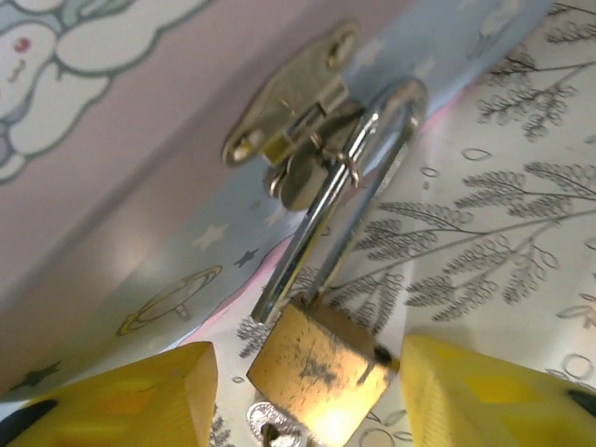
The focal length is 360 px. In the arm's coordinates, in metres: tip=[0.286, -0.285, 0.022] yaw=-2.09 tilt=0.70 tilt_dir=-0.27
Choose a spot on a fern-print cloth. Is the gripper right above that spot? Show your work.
Fern-print cloth: at (503, 214)
Going straight down, the gripper lands at: (308, 356)
Error right in the picture ≈ 0.052 m
Error up in the picture ≈ 0.036 m
Picture right, in the arm's axes = (cos(yaw), sin(yaw)) = (cos(-2.09), sin(-2.09)) = (-0.496, -0.868)
Picture up, in the arm's axes = (-sin(yaw), cos(yaw)) = (0.868, -0.496)
Move = error right · picture right + error up · picture up = 0.052 · (-0.496, -0.868) + 0.036 · (0.868, -0.496) = (0.005, -0.063) m
New position = tip + move = (0.286, -0.285) + (0.005, -0.063) = (0.291, -0.348) m
Distance to move = √(0.005² + (-0.063)²) = 0.063 m
Lined up (within 0.02 m)? 0.063 ≥ 0.02, so no
